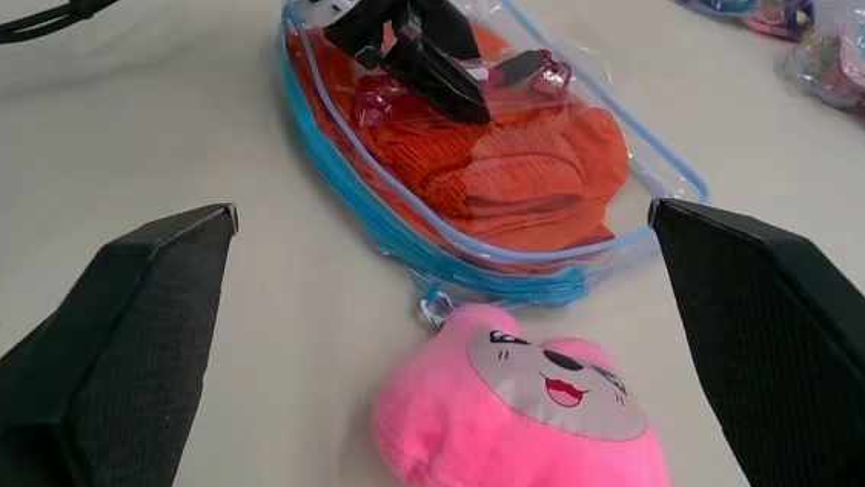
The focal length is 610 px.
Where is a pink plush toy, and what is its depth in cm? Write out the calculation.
Location: (523, 438)
Endpoints: (389, 380), (669, 486)
Size in pixels = sqrt((669 - 389)**2 + (486 - 380)**2) = 299 px
Real size ~ 9.2 cm
Depth = focal length * real size / size in pixels = 610 * 9.2 / 299 = 18.8 cm
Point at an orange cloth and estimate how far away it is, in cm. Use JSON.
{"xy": [526, 182], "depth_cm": 30.2}
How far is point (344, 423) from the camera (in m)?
0.221
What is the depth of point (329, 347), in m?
0.243
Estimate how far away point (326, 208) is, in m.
0.297
